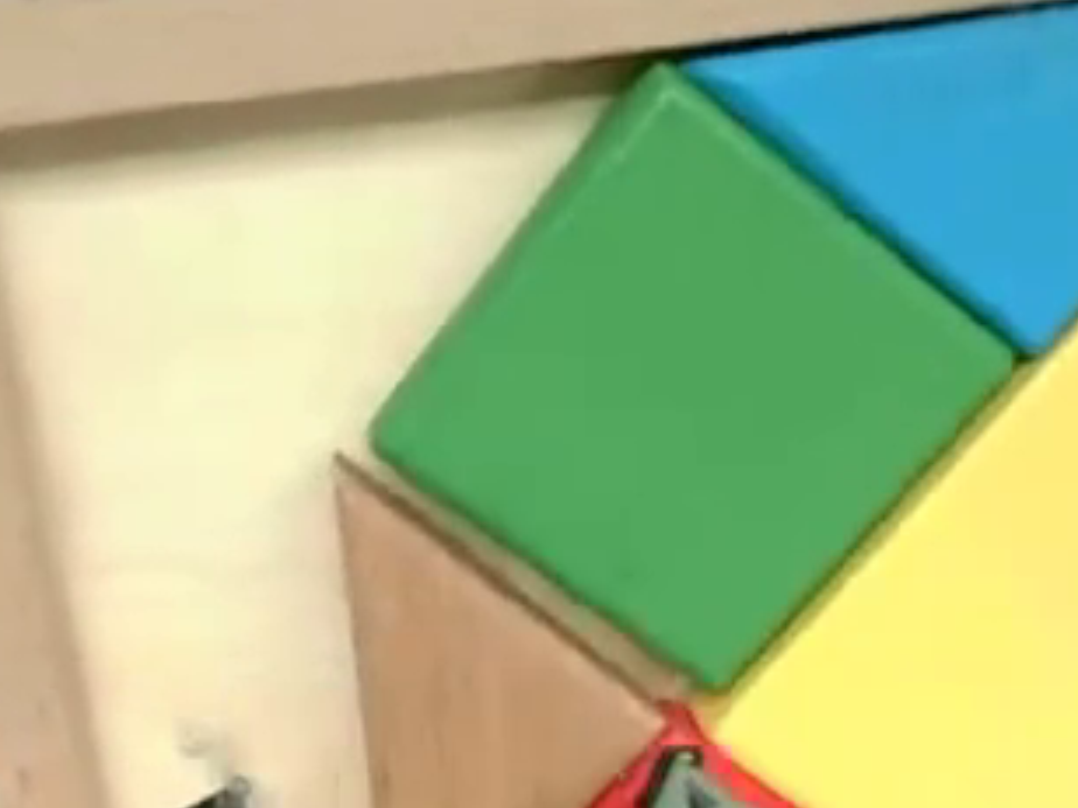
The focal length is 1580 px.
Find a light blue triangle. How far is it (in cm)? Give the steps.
Pixel: (1013, 141)
Opposite edges: (1024, 11), (1068, 323)
Size in the image = √((1068 − 1024)² + (323 − 11)²) = 315 px
Actual size ≈ 2.2 cm
Distance from the camera = focal length × actual size / size in the image = 1580 × 2.2 / 315 = 11.0 cm
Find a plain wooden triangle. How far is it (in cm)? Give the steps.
Pixel: (498, 725)
Opposite edges: (365, 721), (636, 690)
Size in the image = √((636 − 365)² + (721 − 690)²) = 273 px
Actual size ≈ 2.2 cm
Distance from the camera = focal length × actual size / size in the image = 1580 × 2.2 / 273 = 12.7 cm
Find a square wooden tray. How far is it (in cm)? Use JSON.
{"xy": [166, 211], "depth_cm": 12.2}
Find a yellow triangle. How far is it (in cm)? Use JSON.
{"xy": [1044, 701], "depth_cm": 12.8}
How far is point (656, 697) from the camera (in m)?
0.131
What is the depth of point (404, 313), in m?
0.125
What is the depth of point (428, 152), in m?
0.121
